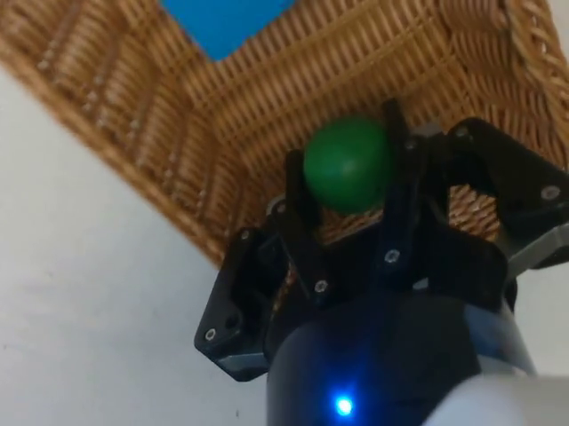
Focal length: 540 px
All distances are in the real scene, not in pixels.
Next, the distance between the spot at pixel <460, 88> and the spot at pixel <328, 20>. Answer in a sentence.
The distance separating the spot at pixel <460, 88> and the spot at pixel <328, 20> is roughly 7.9 centimeters.
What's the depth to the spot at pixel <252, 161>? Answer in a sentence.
The spot at pixel <252, 161> has a depth from the camera of 30.9 centimeters.
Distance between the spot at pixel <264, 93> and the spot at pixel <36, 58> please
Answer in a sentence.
The direct distance between the spot at pixel <264, 93> and the spot at pixel <36, 58> works out to 10.8 centimeters.
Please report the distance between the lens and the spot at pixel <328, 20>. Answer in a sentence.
Measured from the camera, the spot at pixel <328, 20> is 25.5 centimeters away.
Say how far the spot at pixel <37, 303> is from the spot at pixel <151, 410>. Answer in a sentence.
The spot at pixel <37, 303> and the spot at pixel <151, 410> are 18.1 centimeters apart.
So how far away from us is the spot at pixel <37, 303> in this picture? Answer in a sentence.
Along the camera's viewing axis, the spot at pixel <37, 303> is 41.7 centimeters out.
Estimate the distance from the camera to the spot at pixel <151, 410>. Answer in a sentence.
Judging by eye, the spot at pixel <151, 410> is 53.7 centimeters from the camera.
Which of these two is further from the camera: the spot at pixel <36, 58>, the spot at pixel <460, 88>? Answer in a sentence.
Of the two, the spot at pixel <36, 58> and the spot at pixel <460, 88>, the farther is the spot at pixel <460, 88>.
